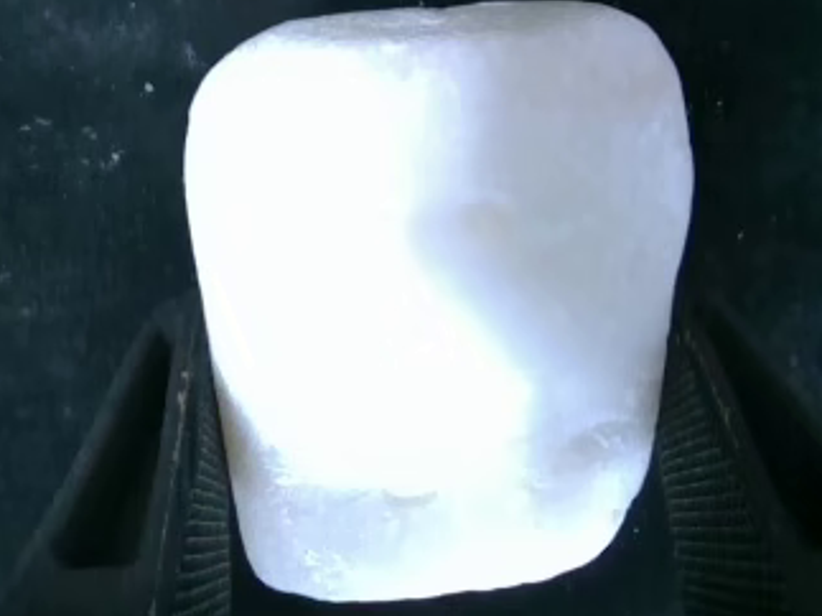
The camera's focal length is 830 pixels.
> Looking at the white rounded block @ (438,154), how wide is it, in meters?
0.06 m
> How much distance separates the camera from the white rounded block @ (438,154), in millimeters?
92 mm
